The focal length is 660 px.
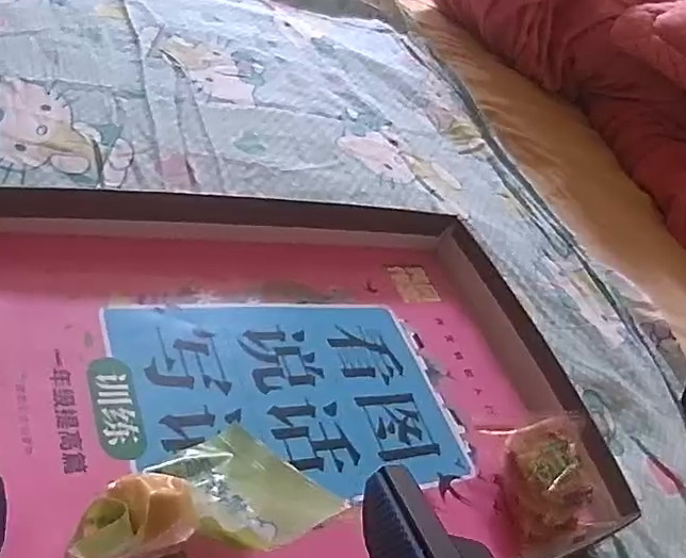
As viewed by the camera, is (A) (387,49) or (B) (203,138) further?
(A) (387,49)

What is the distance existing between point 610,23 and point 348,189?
21.70 inches

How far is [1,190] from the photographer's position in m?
0.279

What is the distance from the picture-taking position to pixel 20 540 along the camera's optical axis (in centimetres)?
19.5

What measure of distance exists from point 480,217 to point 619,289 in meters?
0.143

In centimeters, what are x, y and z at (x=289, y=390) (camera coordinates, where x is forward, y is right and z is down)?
(30.3, -2.4, 5.2)

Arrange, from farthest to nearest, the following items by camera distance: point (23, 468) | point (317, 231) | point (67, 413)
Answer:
point (317, 231) > point (67, 413) > point (23, 468)

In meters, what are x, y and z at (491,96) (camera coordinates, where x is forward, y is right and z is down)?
(0.741, 0.180, -0.211)

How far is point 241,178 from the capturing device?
41.6 centimetres

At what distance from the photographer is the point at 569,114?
853 mm

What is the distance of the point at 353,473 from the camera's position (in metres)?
0.286

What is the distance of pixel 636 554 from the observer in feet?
1.060

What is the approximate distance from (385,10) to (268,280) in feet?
1.751

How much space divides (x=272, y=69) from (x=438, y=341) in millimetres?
293

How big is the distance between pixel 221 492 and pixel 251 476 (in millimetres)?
15

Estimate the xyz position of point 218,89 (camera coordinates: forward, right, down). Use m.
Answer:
(0.484, -0.091, -0.145)

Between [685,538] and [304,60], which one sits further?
[304,60]

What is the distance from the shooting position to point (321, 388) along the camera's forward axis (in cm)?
31.4

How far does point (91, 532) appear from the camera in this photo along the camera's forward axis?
0.190 m

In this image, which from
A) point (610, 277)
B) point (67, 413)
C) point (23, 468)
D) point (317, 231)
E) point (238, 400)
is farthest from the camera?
point (610, 277)

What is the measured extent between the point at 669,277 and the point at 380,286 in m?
0.404

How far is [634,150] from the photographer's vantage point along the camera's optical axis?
805mm

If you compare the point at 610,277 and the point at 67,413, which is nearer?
the point at 67,413
